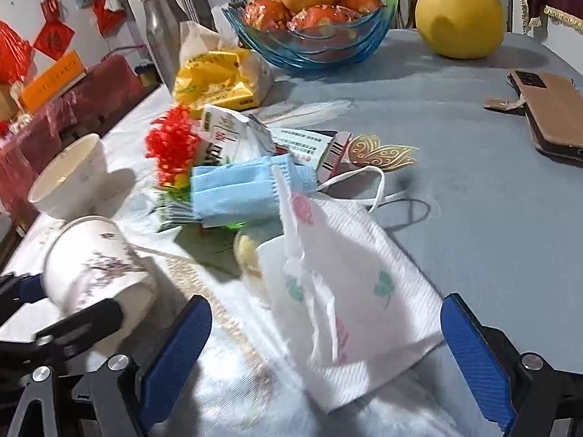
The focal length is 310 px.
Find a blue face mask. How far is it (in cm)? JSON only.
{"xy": [229, 195], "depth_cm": 16.6}
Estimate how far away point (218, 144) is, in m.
0.214
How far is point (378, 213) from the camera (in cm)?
19.9
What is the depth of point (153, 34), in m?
0.348
